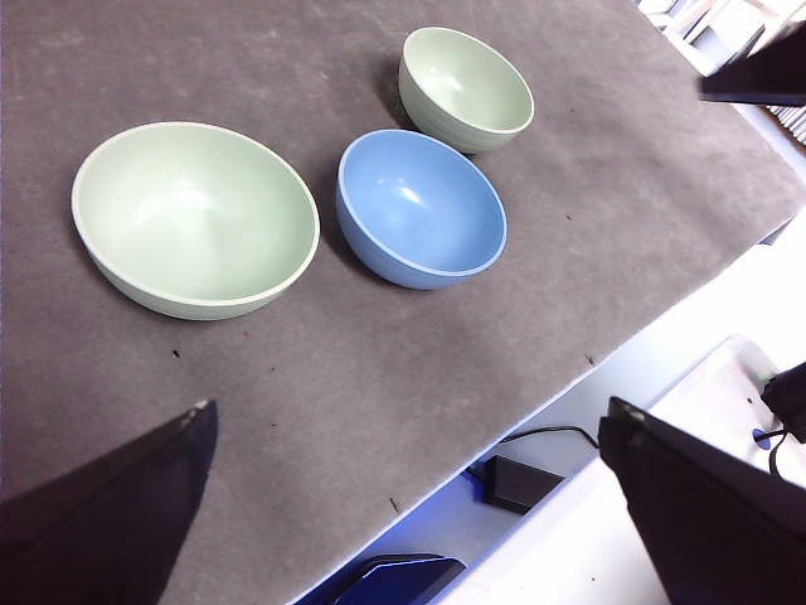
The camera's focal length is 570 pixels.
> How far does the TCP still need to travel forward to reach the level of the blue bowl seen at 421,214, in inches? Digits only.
14.5
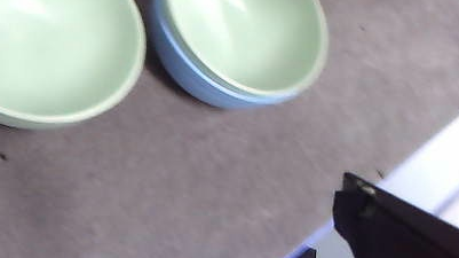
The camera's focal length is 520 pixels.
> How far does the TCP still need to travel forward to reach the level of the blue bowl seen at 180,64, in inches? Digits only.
9.7
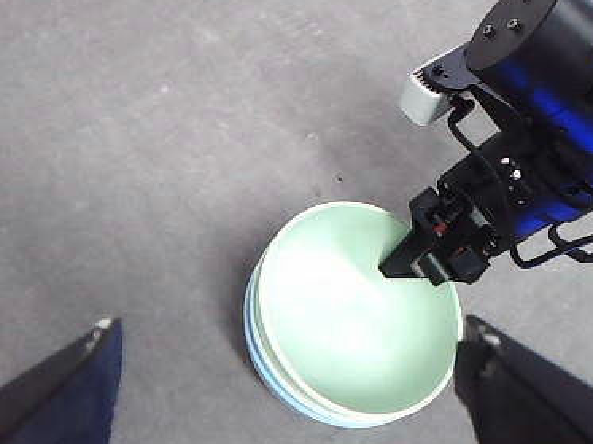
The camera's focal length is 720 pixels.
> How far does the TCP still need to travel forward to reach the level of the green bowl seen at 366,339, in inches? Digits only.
11.9
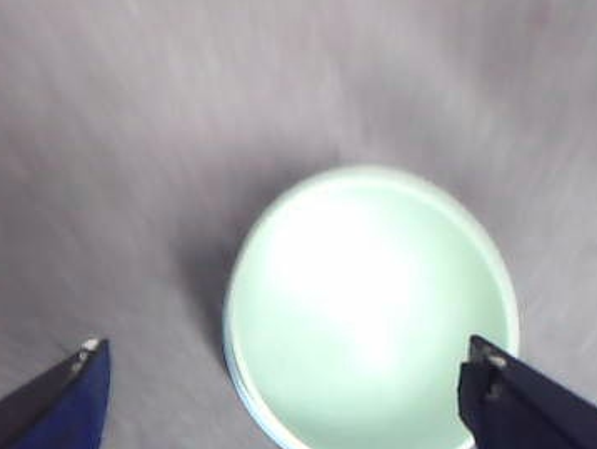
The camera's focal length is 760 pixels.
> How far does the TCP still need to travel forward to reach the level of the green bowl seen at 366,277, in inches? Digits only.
11.1
